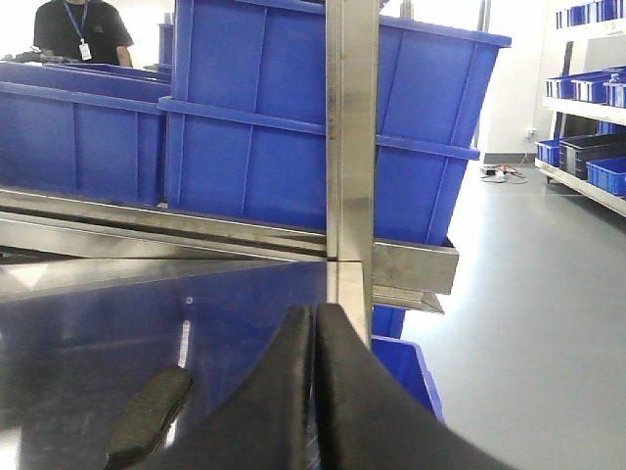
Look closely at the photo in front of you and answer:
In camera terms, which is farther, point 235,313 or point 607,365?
point 607,365

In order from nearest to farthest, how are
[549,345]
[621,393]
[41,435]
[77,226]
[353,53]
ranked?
[41,435], [353,53], [77,226], [621,393], [549,345]

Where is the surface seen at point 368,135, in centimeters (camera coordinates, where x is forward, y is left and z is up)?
(60.1, -7.0, 10.5)

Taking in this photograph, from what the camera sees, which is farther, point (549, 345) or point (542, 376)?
point (549, 345)

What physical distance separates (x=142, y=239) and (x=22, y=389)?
0.952ft

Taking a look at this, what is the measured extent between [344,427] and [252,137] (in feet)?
2.172

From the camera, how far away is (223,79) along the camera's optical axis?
687 millimetres

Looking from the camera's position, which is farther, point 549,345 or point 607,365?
point 549,345

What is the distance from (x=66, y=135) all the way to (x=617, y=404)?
1716 mm

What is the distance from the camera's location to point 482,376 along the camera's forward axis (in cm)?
168.7

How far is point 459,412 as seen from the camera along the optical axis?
151.4 cm

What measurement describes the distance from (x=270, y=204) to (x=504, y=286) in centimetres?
191.3

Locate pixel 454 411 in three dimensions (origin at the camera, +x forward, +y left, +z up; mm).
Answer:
(1519, -445, -596)

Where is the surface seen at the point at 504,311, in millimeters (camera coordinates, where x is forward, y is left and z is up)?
(2106, -833, -396)

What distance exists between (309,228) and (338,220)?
0.077 metres

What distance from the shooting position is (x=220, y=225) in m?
0.702

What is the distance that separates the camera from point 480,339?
190.7 cm

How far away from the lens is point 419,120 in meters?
0.691

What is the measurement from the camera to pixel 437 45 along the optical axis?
653 mm

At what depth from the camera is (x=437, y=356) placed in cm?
179.5

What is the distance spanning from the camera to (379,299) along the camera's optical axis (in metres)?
0.734

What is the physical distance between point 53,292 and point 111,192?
0.256m

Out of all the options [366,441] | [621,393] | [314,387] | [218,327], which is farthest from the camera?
[621,393]
